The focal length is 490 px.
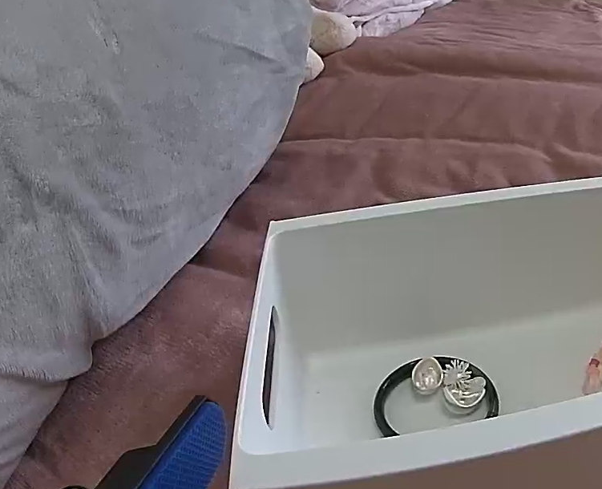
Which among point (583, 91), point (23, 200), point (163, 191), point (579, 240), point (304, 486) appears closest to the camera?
point (304, 486)

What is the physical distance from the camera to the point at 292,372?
29.8 centimetres

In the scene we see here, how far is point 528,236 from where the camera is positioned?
285 millimetres

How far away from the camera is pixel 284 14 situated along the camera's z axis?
0.429 m

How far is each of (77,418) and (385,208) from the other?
0.266 metres

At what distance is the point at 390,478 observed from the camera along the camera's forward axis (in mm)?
141

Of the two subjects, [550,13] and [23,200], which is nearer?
[23,200]

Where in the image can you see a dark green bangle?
[381, 398]

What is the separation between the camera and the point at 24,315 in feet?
0.790

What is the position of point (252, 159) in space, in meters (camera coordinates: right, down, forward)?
(-0.047, -0.080, 0.464)

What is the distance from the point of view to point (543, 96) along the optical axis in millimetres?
531

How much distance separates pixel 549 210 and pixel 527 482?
177 mm

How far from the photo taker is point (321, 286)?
0.309 meters

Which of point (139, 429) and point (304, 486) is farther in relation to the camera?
point (139, 429)

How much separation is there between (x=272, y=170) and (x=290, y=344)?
304 mm

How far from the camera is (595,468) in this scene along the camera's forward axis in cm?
15.8

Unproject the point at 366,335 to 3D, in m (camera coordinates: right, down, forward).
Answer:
(0.043, 0.061, 0.325)

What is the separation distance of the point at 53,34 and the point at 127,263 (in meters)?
0.159
